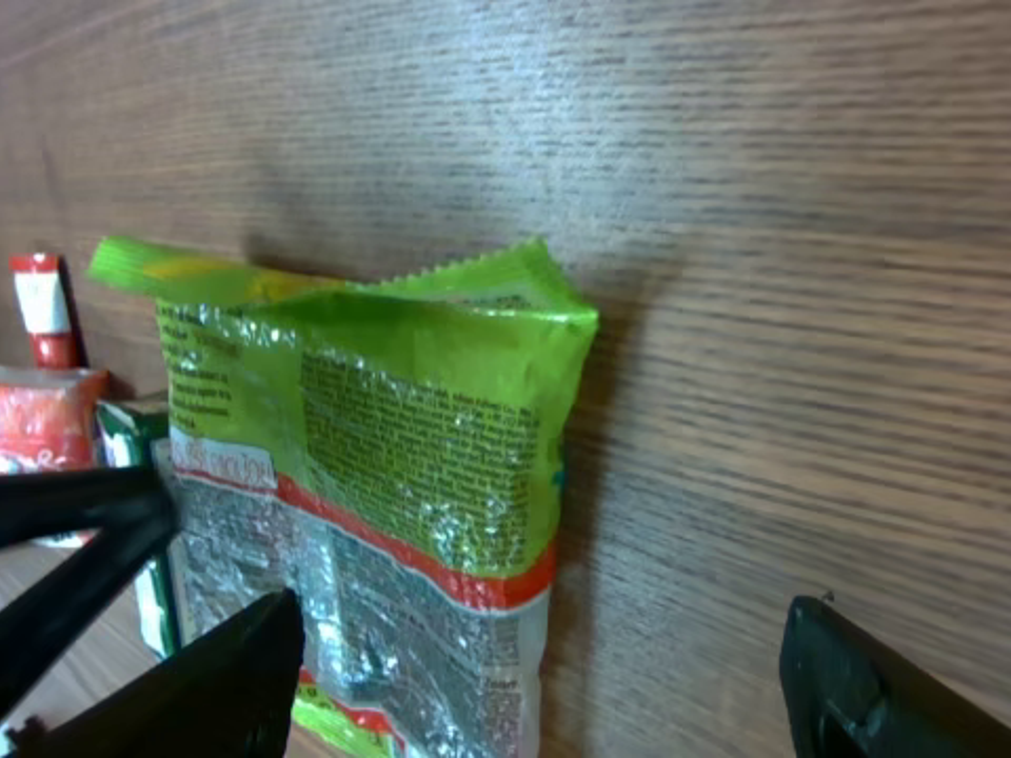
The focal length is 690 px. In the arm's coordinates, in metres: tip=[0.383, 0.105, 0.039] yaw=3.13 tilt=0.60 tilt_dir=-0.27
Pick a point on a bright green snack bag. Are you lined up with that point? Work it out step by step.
Bright green snack bag: at (371, 399)
Where the gripper would land if lowered vertically: (686, 491)
Offset right in the picture: about -0.062 m
Offset up in the picture: about 0.014 m
Picture right, in the arm's axes = (cos(yaw), sin(yaw)) = (cos(3.13), sin(3.13)) = (-1.000, 0.012)
Picture up, in the arm's axes = (-sin(yaw), cos(yaw)) = (-0.012, -1.000)
Move = offset right * picture right + offset up * picture up = -0.062 * (-1.000, 0.012) + 0.014 * (-0.012, -1.000) = (0.062, -0.015) m
New position = tip + move = (0.383, 0.105) + (0.062, -0.015) = (0.445, 0.090) m
Distance to move = sqrt(0.062^2 + (-0.015)^2) = 0.064 m
Lined up (within 0.02 m)? 0.064 >= 0.02, so no
